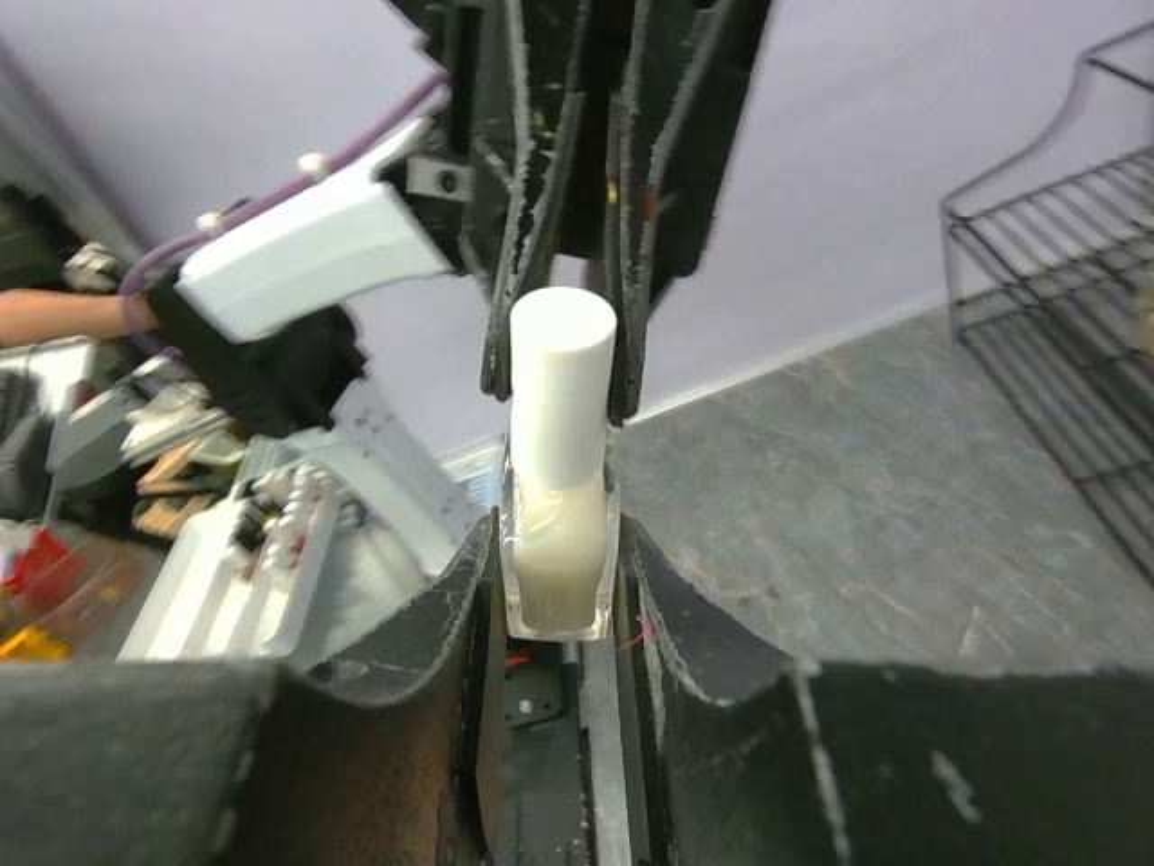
(1) How long is the white cap near (561, 390)? I need it in millimeters. No need to be exact.
Solution: around 34mm
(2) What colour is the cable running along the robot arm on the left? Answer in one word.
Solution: Purple
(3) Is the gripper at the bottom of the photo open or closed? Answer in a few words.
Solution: Closed on a small bottle
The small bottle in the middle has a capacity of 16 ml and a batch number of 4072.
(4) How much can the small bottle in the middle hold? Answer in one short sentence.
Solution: The small bottle can hold 16 ml.
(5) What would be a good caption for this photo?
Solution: Two robot grippers meet at a small bottle in a cluttered workspace.
(6) What's the camera's distance to the white cap near (561, 390)? I need it in millimeters. No need to be exact.
Solution: around 105mm
